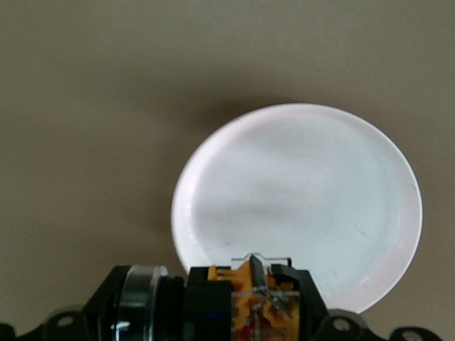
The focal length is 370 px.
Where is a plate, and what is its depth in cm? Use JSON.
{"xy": [305, 183], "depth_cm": 28.3}
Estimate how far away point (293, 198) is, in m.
0.286
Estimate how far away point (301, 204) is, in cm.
28.7
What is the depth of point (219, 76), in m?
0.266
